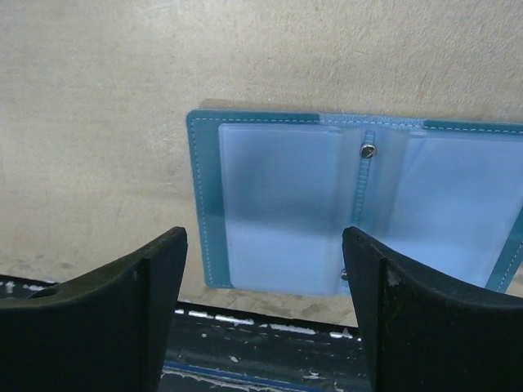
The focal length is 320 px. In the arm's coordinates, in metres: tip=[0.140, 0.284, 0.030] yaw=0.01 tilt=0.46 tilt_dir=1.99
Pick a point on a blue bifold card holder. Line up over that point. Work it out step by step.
Blue bifold card holder: at (283, 180)
Spot straight below the gripper: (271, 215)
Error right in the picture ≈ 0.006 m
Error up in the picture ≈ 0.021 m
Picture right, in the arm's axes = (cos(yaw), sin(yaw)) = (cos(0.01), sin(0.01)) = (1.000, 0.010)
Picture up, in the arm's axes = (-sin(yaw), cos(yaw)) = (-0.010, 1.000)
Move = error right × picture right + error up × picture up = 0.006 × (1.000, 0.010) + 0.021 × (-0.010, 1.000) = (0.006, 0.021) m
Target = tip + move = (0.140, 0.284) + (0.006, 0.021) = (0.146, 0.305) m
Distance to move = √(0.006² + 0.021²) = 0.022 m
Lined up to begin with (within 0.02 m)? 0.022 ≥ 0.02, so no
